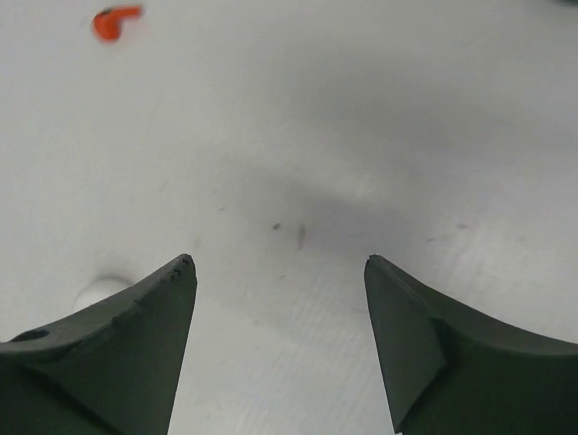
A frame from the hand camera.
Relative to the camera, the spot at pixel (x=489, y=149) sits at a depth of 196 millimetres.
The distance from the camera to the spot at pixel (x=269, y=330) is 234 millimetres.
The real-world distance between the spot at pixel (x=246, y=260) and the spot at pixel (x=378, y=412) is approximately 116 millimetres.
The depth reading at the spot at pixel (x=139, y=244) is 251 millimetres.
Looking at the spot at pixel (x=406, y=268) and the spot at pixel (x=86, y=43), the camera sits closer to the spot at pixel (x=406, y=268).
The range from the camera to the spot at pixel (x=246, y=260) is 234 millimetres.
